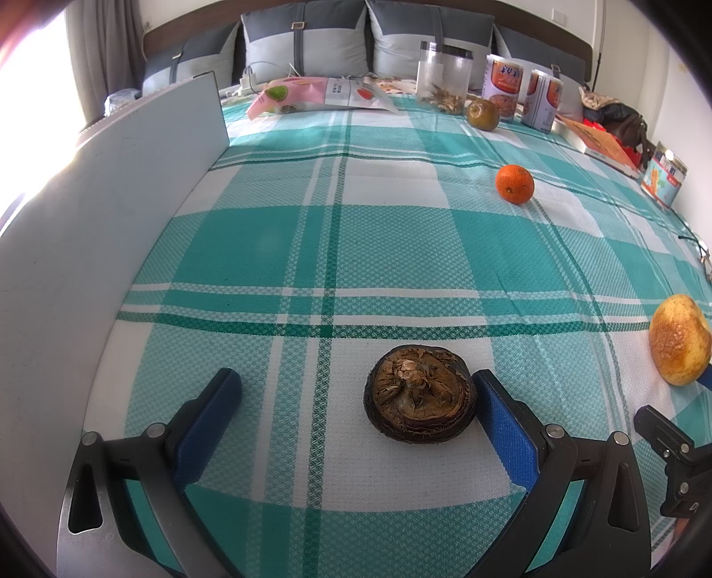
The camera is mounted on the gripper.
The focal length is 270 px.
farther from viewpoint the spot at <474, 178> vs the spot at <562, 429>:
The spot at <474, 178>
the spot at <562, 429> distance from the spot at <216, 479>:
12.8 cm
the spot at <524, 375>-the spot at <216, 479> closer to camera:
The spot at <216, 479>
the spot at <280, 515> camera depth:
7.7 cm
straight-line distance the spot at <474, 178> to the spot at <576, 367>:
17.4 cm
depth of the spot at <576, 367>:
10.6 cm
